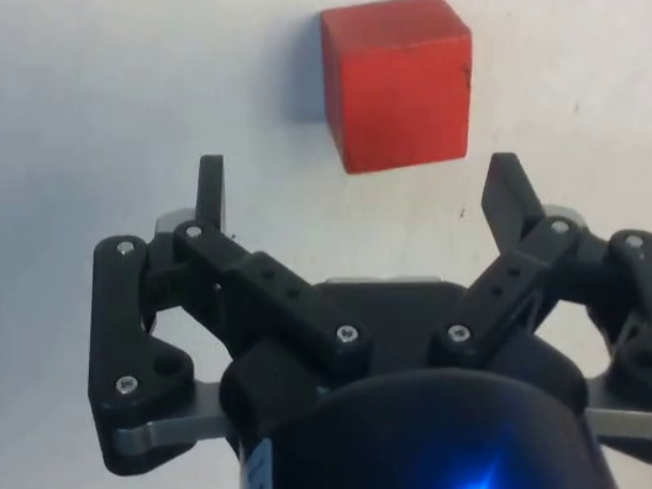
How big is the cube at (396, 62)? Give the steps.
Real span ~ 6.6 cm
Edge pixels: (388, 1), (410, 166)
Apparent span = sqrt((410 - 388)**2 + (166 - 1)**2) = 166 px
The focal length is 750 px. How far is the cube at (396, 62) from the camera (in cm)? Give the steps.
Depth = focal length * real span / apparent span = 750 * 6.6 / 166 = 29.8 cm
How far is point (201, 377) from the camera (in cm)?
41.7
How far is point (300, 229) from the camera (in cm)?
36.5
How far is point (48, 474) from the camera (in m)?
0.455
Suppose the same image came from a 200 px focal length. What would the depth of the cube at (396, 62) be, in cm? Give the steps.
Depth = focal length * real span / apparent span = 200 * 6.6 / 166 = 8.0 cm
